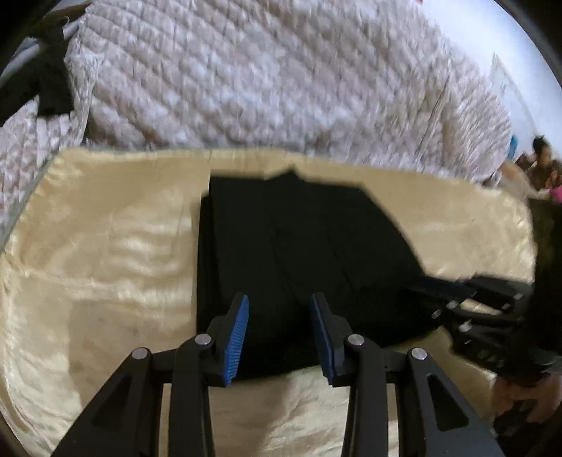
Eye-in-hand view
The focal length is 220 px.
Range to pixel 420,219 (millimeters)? 269mm
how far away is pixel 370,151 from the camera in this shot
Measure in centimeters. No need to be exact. 42cm
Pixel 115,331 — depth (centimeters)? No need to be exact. 12cm
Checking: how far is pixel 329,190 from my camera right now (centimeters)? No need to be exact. 25cm
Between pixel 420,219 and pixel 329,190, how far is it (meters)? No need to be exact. 0.15m
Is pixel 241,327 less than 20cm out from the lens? yes
